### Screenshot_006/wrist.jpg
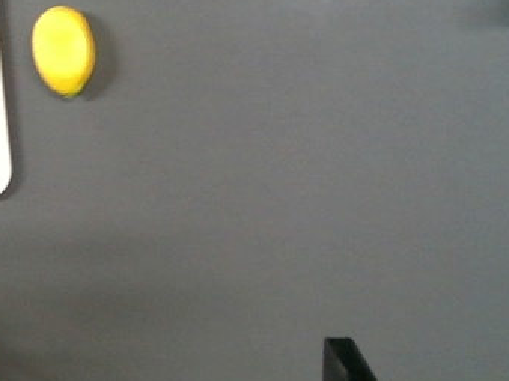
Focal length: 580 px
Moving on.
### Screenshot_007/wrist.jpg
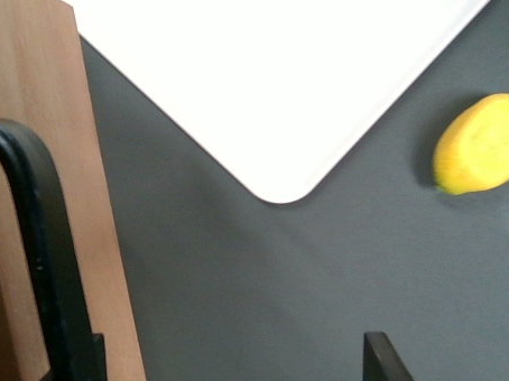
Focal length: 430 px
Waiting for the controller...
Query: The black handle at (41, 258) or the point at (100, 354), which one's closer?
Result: The black handle at (41, 258)
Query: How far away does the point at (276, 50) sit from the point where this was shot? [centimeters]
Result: About 35.5cm
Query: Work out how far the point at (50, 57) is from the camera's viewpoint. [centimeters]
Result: About 20.7cm
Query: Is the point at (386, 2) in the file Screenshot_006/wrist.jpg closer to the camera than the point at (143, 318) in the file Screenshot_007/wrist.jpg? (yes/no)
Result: No
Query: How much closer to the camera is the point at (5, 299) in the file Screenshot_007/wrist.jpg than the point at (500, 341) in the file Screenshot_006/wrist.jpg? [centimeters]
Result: 50.3cm
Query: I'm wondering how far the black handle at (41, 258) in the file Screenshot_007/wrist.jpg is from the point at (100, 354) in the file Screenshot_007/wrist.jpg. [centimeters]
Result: About 4.8cm
